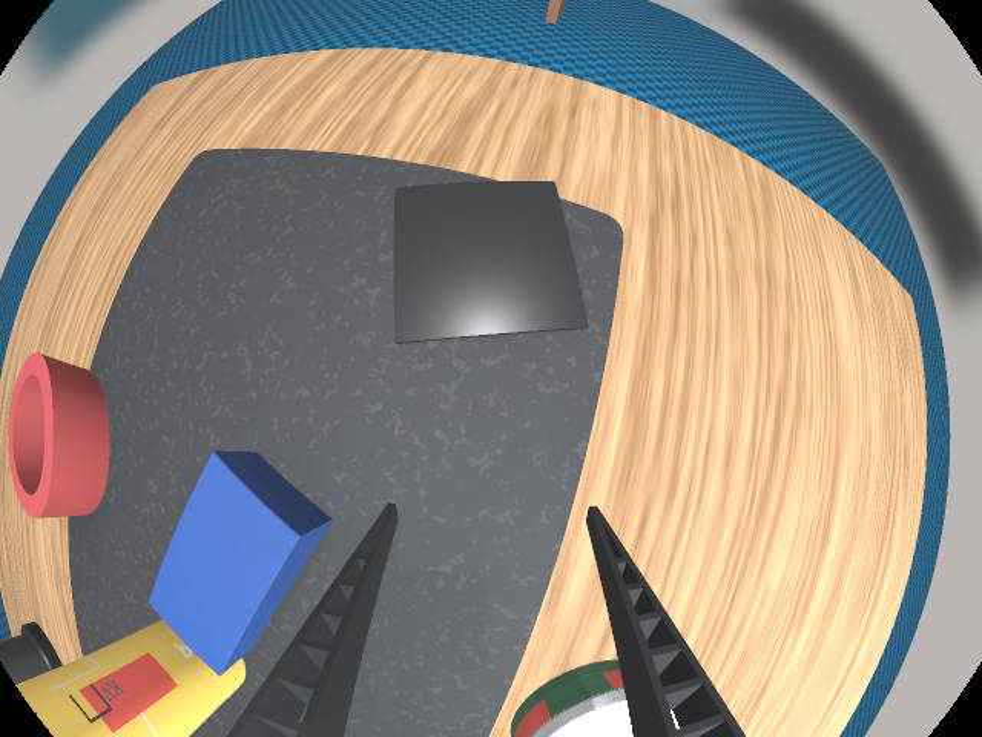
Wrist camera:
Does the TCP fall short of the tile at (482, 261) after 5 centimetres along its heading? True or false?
true

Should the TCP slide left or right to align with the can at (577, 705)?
Right!

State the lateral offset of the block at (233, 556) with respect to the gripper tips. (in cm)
9.8 centimetres to the left or so.

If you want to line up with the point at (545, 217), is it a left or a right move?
The point at (545, 217)? right.

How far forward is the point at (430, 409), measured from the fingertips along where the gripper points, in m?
0.043 metres more.

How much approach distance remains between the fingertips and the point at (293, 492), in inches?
Around 0.5 inches forward.

